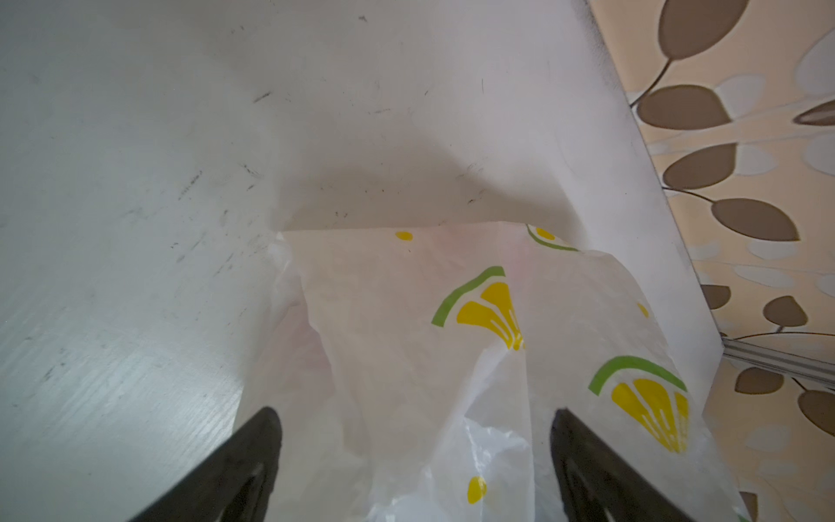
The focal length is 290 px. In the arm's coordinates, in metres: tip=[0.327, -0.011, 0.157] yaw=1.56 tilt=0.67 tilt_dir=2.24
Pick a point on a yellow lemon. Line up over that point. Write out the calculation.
Yellow lemon: at (668, 421)
Going straight down, the gripper lands at: (312, 322)
Error right in the image ≈ 0.156 m
Error up in the image ≈ -0.038 m
Image right, in the arm's axes = (cos(yaw), sin(yaw)) = (cos(1.56), sin(1.56)) = (0.011, 1.000)
Image up, in the arm's axes = (-sin(yaw), cos(yaw)) = (-1.000, 0.011)
Move = error right · image right + error up · image up = 0.156 · (0.011, 1.000) + (-0.038) · (-1.000, 0.011) = (0.040, 0.156) m
Goal = tip + move = (0.327, -0.011) + (0.040, 0.156) = (0.367, 0.145) m
Length of the move = √(0.040² + 0.156²) = 0.161 m
Lined up already (within 0.02 m)? 0.161 ≥ 0.02, so no
